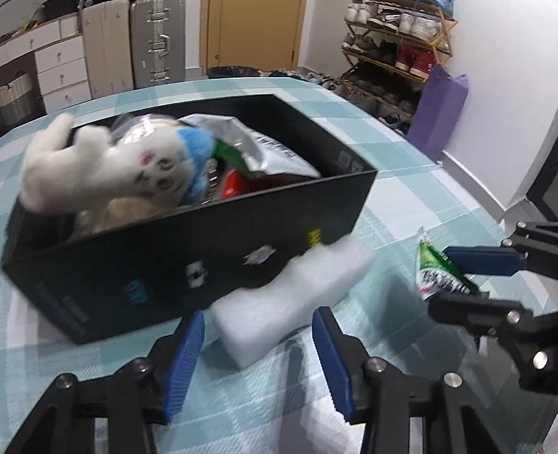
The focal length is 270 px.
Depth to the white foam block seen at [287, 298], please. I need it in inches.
5.0 inches
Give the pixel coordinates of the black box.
[182, 267]
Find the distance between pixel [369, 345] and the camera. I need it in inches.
5.5 inches
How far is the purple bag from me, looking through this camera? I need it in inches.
40.5 inches
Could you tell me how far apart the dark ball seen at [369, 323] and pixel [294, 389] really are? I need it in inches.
not in view
